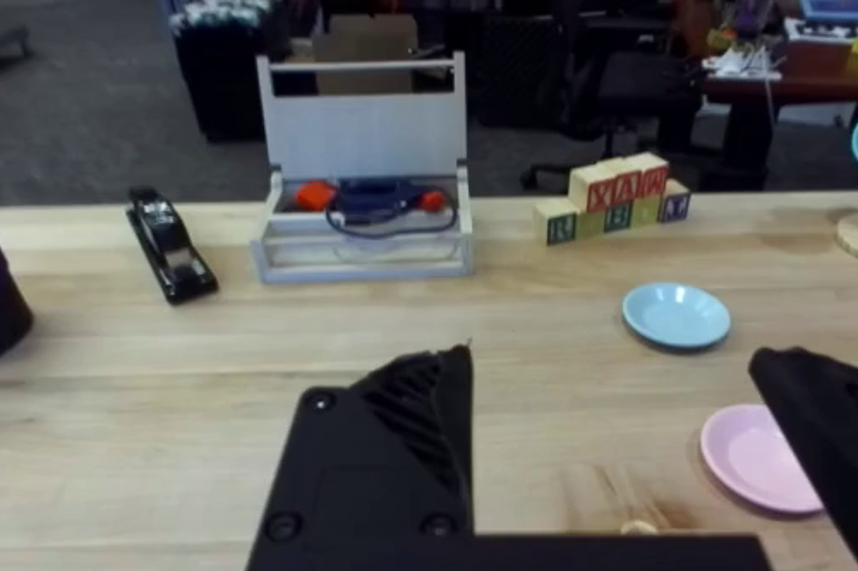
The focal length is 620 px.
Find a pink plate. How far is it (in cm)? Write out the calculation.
Pixel: (752, 456)
Edge pixels: (721, 408), (781, 514)
Size in the image = √((781 - 721)² + (514 - 408)²) = 122 px
Actual size ≈ 7.4 cm
Depth = focal length × actual size / size in the image = 620 × 7.4 / 122 = 37.6 cm
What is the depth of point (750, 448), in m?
0.38
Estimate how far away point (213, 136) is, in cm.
315.8
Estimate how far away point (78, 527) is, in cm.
34.2
